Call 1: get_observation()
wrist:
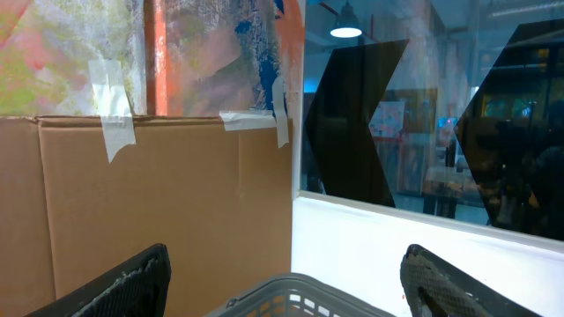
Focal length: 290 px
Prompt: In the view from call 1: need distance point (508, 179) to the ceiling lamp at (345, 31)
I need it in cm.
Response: A string stretched from point (508, 179) to the ceiling lamp at (345, 31) would measure 53.6 cm.

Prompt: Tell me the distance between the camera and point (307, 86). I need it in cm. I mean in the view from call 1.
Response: Measured from the camera, point (307, 86) is 88.2 cm away.

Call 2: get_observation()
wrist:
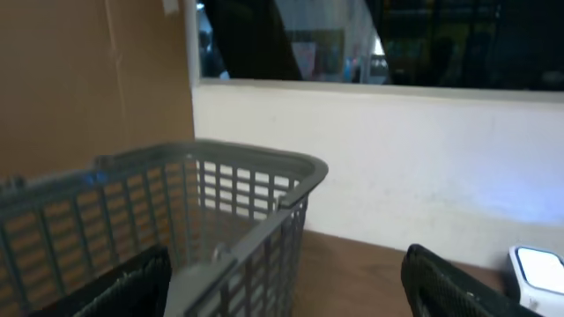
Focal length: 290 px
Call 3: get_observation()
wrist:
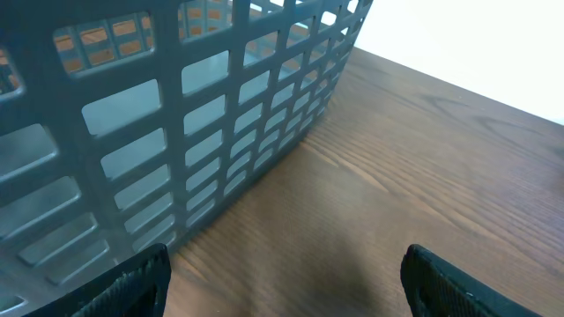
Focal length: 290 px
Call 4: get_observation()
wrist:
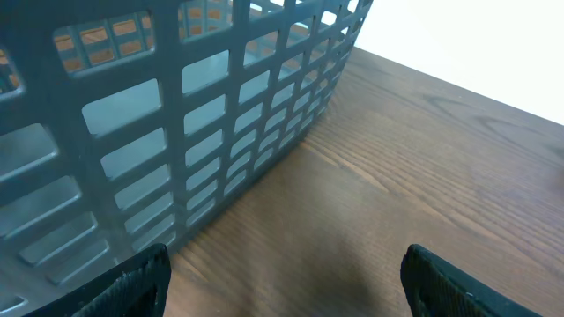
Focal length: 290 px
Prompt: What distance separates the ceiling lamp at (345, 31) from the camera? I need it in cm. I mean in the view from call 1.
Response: The image puts the ceiling lamp at (345, 31) at a depth of 79.1 cm.

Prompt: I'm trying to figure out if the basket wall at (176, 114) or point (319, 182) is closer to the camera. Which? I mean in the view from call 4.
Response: Of the basket wall at (176, 114) and point (319, 182), the one in front from the camera's view is the basket wall at (176, 114).

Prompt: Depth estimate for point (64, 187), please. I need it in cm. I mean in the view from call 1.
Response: From the lens, point (64, 187) is about 42.3 cm away.

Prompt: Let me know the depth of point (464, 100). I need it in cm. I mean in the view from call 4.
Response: The distance from the camera to point (464, 100) comes out to 48.8 cm.

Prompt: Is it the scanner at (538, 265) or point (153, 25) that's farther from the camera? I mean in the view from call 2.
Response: Of the scanner at (538, 265) and point (153, 25), the camera is farther from point (153, 25).

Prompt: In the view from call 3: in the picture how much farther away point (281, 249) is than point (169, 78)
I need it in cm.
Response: How much farther point (281, 249) is than point (169, 78) from the camera: 14.3 cm.

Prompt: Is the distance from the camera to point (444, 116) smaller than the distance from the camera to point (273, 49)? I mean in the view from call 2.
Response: Yep.

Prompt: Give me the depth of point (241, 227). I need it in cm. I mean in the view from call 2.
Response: The camera is separated from point (241, 227) by 51.6 cm.

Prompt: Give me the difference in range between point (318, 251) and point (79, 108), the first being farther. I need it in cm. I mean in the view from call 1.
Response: Behind point (79, 108), at a greater camera distance, sits point (318, 251), by 43.0 cm.

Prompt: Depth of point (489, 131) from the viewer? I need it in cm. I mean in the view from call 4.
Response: The image puts point (489, 131) at a depth of 43.2 cm.

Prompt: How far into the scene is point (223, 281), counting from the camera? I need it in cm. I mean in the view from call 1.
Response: The distance from the camera to point (223, 281) is 69.2 cm.

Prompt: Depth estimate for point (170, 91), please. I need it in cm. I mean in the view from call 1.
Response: The camera is separated from point (170, 91) by 54.6 cm.

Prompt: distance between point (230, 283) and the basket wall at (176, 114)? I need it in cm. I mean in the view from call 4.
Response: Straight-line distance, point (230, 283) to the basket wall at (176, 114): 15.4 cm.

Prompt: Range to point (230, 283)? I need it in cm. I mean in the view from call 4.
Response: The camera sees point (230, 283) at a depth of 22.0 cm.

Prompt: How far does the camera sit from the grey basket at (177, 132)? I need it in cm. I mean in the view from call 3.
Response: The distance from the camera to the grey basket at (177, 132) is 12.6 cm.

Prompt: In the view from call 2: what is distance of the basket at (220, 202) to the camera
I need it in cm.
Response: The basket at (220, 202) appears at a camera distance of 52.1 cm.

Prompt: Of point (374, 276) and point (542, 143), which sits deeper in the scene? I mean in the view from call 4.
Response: Of point (374, 276) and point (542, 143), the more distant from the viewpoint is point (542, 143).

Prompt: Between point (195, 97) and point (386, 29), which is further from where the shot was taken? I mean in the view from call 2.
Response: Comparing point (386, 29) with point (195, 97), the object at greater depth is point (195, 97).

